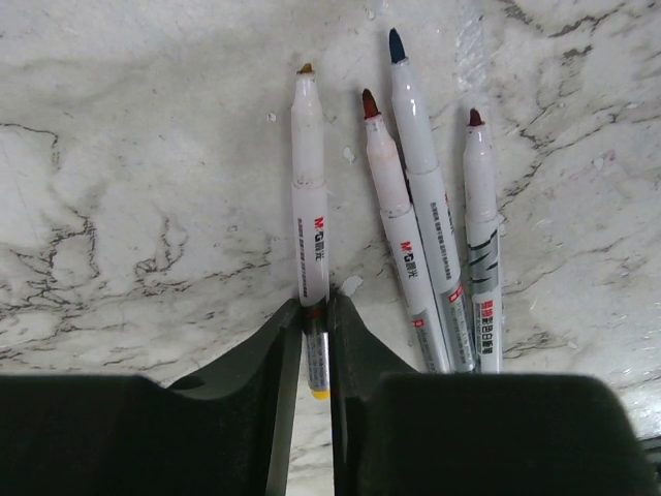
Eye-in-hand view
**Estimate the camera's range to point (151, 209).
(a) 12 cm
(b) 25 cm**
a

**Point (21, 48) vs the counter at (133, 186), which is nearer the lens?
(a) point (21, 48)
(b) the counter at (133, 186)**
a

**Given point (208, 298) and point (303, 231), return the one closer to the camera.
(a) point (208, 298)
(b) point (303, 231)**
b

